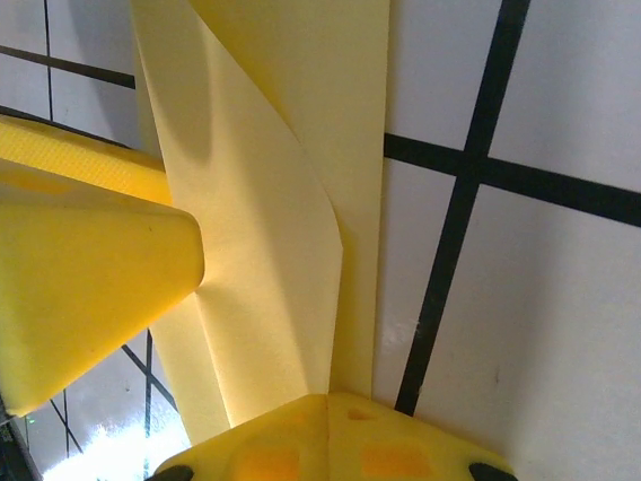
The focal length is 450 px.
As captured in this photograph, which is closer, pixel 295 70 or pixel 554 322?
pixel 554 322

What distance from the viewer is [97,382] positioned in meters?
0.206

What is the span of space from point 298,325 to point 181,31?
2.86 inches

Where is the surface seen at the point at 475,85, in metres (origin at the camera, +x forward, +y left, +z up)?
(0.066, -0.023, 0.023)

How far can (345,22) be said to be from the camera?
80 millimetres

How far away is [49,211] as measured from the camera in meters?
0.064

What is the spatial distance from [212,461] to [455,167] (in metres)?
0.057

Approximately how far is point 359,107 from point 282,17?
2.8 cm

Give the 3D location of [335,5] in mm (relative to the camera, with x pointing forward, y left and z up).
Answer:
(81, -3, 42)

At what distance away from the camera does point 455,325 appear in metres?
0.073

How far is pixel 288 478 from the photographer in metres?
0.061

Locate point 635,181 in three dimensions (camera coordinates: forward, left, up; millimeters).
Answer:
(53, -38, 7)

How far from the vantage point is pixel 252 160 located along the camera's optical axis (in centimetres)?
9.4

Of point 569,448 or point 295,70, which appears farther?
point 295,70

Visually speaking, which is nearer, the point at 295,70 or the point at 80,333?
the point at 80,333

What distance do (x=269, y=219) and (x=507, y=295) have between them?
49 mm

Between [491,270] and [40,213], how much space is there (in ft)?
0.218

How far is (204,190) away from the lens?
102mm

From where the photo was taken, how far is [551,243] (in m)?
0.061

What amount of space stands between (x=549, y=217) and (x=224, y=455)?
0.191ft

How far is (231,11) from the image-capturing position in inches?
3.96
